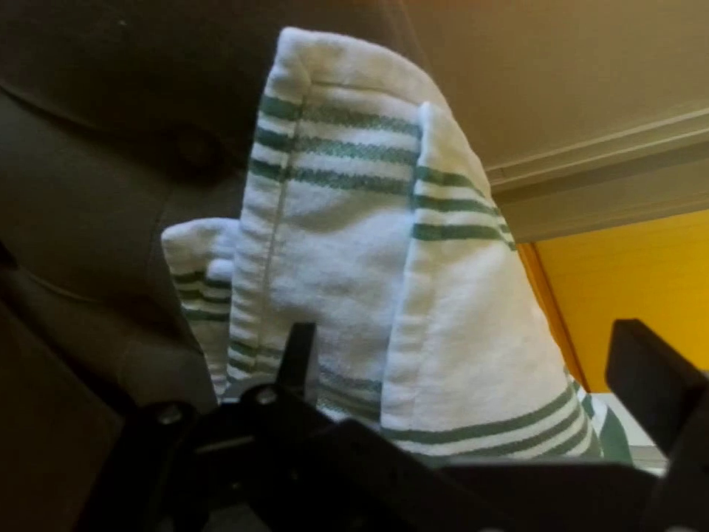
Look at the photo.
- Compare the depth of point (x=662, y=497) and point (x=665, y=84). Which is farther? Answer in JSON.
- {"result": "point (x=665, y=84)"}
- Please determine how far apart point (x=378, y=32) and point (x=665, y=84) are. Answer in metres. Answer in JSON.
- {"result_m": 1.324}
- Between point (x=86, y=60) and point (x=636, y=69), how much farther out is the latter? Answer in metres. Answer in JSON.
- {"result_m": 1.035}
- From the viewpoint of this shot, is point (x=30, y=502) under 0.2 metres away? Answer in JSON.
- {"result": false}
- Range to point (x=378, y=32)? Answer in metres. Answer in JSON.
- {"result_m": 0.205}
- i need the depth for point (x=259, y=329)
Answer in metres. Answer in JSON.
- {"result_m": 0.248}
